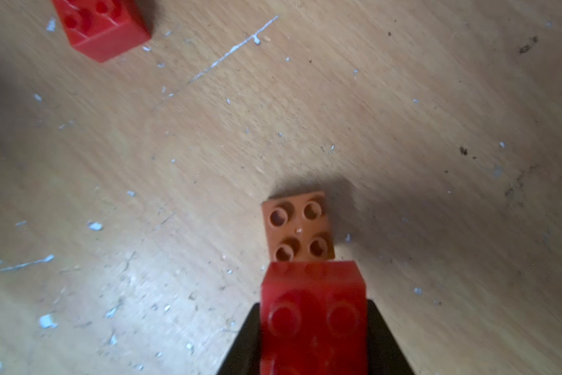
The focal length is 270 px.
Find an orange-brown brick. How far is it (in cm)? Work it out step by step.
Pixel: (298, 226)
Opposite edges: (266, 235), (331, 223)
Span in pixels = √((331 - 266)² + (235 - 223)²) = 66 px
Physical span ≈ 3.2 cm
Depth = focal length × physical span / span in pixels = 270 × 3.2 / 66 = 13.1 cm
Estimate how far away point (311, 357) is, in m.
0.076
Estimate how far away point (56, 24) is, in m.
0.152
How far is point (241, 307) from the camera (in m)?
0.148
